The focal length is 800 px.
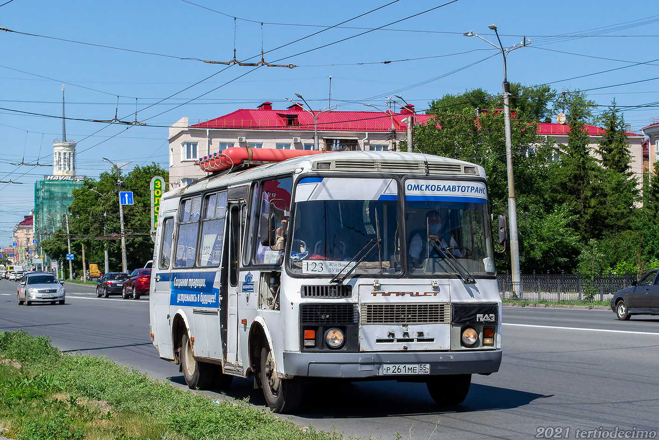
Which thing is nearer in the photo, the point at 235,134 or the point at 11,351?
the point at 11,351

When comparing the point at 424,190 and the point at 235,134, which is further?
the point at 235,134

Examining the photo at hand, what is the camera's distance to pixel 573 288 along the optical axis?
32906mm

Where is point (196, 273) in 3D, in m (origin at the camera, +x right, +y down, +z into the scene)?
(-1.80, 0.73, 10.90)

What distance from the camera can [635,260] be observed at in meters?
37.4

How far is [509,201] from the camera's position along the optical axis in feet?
111

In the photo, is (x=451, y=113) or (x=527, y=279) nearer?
(x=527, y=279)

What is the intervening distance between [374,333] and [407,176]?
1.76 m

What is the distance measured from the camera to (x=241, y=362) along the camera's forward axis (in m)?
9.24

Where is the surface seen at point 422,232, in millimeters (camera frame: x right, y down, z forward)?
(979, 135, 8445)

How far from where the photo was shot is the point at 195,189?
11.7 metres

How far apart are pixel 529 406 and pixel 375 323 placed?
2.21 meters

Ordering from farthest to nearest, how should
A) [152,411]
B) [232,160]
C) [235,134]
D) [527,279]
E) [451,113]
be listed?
[235,134]
[451,113]
[527,279]
[232,160]
[152,411]

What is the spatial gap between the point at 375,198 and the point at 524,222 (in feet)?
131

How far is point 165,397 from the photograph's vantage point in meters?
8.88

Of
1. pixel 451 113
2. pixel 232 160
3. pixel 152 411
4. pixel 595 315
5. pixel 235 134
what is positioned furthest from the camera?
pixel 235 134

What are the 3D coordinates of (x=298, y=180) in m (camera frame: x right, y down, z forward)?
(-0.33, -0.41, 8.45)

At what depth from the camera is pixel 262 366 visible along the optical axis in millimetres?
8789

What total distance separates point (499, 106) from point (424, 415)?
62064 mm

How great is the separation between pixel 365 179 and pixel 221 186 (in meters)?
2.77

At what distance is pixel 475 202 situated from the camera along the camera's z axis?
8.86 m

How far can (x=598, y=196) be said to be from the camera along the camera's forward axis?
2384 inches

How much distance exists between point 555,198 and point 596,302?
1224 inches
